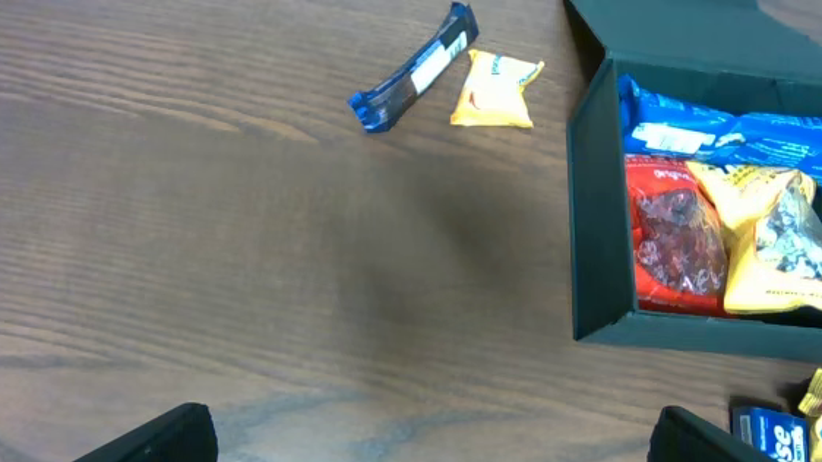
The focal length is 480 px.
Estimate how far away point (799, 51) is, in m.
0.36
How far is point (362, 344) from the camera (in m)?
0.32
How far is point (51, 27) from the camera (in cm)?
38.4
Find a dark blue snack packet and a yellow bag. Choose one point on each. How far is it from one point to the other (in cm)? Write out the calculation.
Dark blue snack packet: at (378, 104), depth ≈ 35.4 cm
Yellow bag: at (492, 107), depth ≈ 36.5 cm
Offset across the image ≈ 8.7 cm
Depth offset = 36.5 - 35.4 = 1.1 cm
Straight-line distance = sqrt(offset across the image^2 + depth offset^2) = sqrt(8.7^2 + 1.1^2) = 8.8 cm
